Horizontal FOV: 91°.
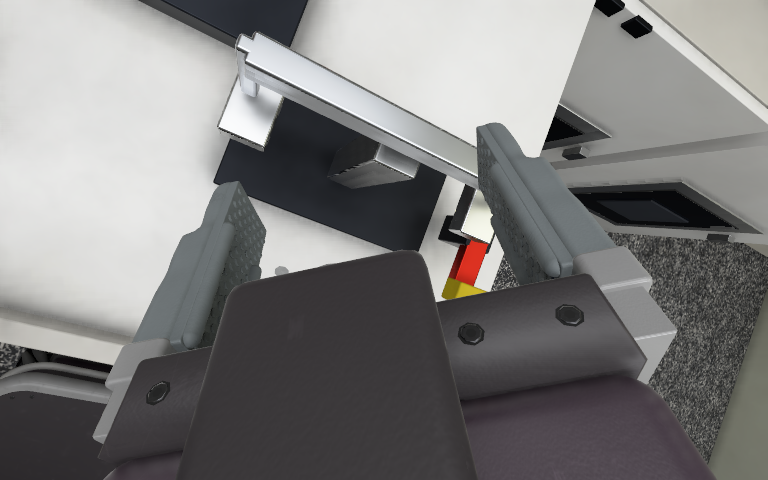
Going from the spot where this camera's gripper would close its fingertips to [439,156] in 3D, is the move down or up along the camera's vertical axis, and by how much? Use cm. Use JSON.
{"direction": "up", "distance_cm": 2.0}

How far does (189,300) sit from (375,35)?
1.286 ft

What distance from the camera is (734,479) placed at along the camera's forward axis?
1947mm

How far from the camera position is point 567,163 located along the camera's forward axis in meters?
1.15

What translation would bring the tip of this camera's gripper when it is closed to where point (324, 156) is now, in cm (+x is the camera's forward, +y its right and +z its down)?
(21.9, -5.1, -6.0)

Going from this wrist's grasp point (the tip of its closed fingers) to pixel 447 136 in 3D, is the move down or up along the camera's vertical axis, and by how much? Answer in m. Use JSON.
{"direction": "up", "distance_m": 0.031}

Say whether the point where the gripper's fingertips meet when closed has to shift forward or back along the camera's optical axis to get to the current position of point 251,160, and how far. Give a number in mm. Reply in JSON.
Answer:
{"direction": "forward", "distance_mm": 197}

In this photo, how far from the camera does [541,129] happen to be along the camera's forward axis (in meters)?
0.49

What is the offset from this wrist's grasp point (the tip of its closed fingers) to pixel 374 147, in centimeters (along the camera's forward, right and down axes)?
(7.8, 0.3, -3.4)

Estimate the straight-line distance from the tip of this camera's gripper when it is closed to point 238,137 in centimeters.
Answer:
11.6

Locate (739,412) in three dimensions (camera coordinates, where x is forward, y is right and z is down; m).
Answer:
(2.019, 1.911, 0.927)

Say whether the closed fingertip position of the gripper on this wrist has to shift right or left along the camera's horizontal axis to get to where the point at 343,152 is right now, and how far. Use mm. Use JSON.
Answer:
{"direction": "left", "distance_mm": 27}

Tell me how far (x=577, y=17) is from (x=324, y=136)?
1.268 ft

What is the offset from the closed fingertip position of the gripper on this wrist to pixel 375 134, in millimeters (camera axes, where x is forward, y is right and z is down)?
(42, 4, -32)

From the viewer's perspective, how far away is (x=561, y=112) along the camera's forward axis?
83.0 centimetres

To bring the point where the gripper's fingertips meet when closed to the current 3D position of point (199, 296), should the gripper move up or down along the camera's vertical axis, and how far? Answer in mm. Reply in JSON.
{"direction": "down", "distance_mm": 40}

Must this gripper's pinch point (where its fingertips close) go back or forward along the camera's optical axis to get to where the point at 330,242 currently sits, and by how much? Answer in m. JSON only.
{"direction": "forward", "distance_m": 0.259}

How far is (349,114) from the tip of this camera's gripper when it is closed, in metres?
0.05

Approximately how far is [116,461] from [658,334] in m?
0.10

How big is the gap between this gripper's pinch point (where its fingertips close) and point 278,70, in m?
0.07
